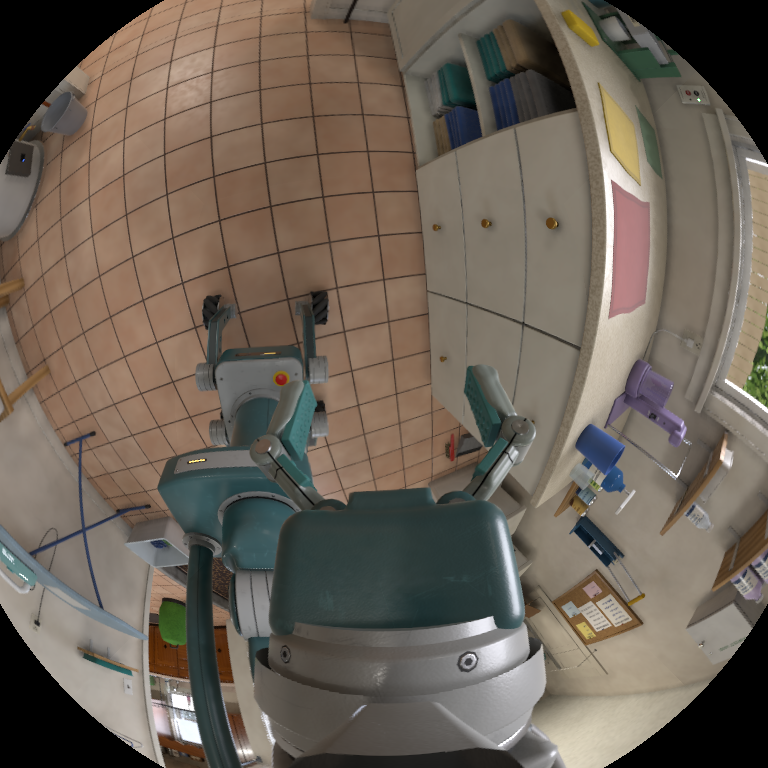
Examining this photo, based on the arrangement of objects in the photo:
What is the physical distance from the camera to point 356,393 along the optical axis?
1.352m

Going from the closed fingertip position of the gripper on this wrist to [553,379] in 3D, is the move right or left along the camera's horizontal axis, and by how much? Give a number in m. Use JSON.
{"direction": "right", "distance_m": 0.439}

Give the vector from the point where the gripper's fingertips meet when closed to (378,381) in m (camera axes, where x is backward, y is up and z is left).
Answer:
(-1.244, 0.013, 0.030)

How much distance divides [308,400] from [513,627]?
0.110m

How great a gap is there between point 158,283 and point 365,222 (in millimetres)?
927

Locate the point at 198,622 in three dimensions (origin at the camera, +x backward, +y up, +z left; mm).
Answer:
(-233, -393, 306)

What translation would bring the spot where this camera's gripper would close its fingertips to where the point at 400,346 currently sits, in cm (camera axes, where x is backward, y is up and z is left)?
(-119.8, 18.7, -8.0)

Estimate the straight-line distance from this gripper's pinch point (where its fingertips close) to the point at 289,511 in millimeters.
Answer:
394

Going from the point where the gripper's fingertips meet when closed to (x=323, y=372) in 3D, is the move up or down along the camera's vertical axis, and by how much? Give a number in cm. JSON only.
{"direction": "up", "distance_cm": 3.5}

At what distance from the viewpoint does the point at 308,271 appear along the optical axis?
1008mm

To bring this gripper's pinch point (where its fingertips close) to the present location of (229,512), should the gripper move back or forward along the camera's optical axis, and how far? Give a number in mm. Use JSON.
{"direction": "forward", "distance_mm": 236}

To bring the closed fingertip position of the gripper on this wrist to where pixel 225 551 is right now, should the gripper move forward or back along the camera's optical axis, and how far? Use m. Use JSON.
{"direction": "forward", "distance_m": 0.178}

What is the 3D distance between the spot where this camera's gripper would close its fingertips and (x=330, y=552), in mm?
81

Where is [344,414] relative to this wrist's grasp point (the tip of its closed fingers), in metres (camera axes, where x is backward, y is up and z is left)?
(-1.262, -0.160, 0.209)

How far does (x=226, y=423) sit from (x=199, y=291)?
1.970 ft

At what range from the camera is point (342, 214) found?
37.07 inches

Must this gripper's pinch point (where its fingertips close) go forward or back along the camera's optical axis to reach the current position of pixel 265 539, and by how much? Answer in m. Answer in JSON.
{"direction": "forward", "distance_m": 0.208}

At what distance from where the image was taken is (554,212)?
1.391 ft

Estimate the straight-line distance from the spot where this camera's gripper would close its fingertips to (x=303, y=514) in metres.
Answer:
0.073

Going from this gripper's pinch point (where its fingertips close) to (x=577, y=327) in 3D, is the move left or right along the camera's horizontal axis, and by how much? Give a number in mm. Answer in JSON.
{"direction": "right", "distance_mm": 436}
